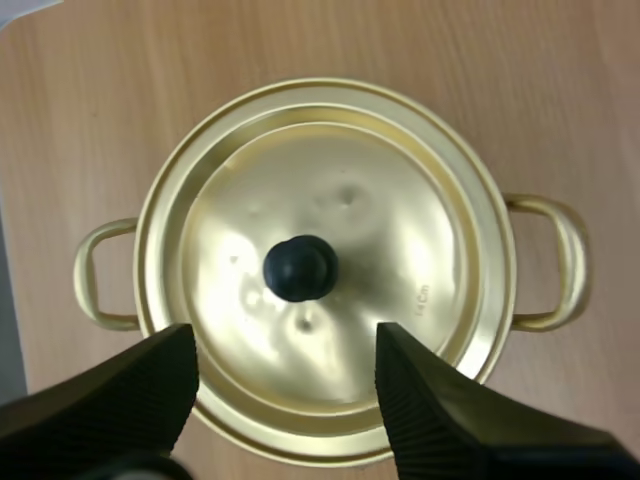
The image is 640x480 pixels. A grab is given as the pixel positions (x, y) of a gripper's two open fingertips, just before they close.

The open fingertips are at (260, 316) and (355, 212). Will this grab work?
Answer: Yes

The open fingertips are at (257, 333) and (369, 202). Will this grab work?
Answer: Yes

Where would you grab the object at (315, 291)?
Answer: [[298, 211], [329, 323]]

